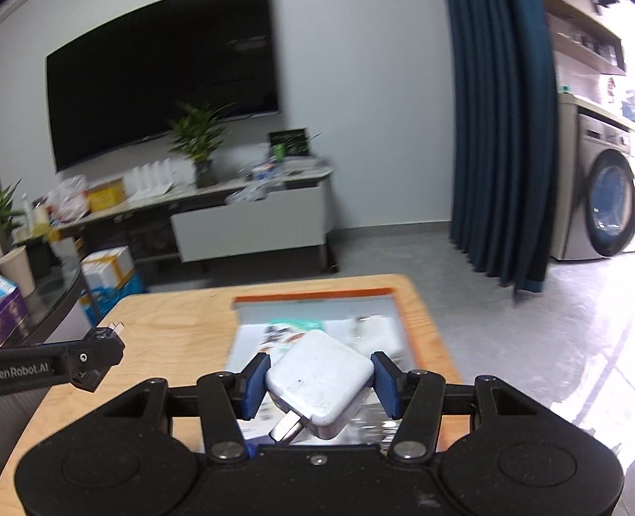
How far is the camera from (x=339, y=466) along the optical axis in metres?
0.05

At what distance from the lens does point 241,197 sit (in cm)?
118.5

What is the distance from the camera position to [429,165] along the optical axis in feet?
5.16

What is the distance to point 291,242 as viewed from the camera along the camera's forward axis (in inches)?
48.84

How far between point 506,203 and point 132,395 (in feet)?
4.41

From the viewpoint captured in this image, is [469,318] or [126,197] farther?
[126,197]

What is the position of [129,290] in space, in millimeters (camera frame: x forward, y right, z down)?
(1187, -828, 128)

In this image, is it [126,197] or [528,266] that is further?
[126,197]

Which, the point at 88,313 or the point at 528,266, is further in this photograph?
the point at 528,266

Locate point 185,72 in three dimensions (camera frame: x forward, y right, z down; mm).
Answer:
(1230, -635, -923)

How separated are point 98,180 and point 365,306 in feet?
5.80

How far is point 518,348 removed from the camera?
32.67 inches

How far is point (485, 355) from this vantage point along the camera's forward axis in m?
0.83

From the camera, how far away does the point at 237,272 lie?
1.49m

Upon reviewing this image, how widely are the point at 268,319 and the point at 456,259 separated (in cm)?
126.7

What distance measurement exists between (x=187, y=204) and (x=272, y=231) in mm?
406

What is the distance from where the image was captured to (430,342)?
1.246 ft

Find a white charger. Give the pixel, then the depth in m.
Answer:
(320, 379), 0.115 m
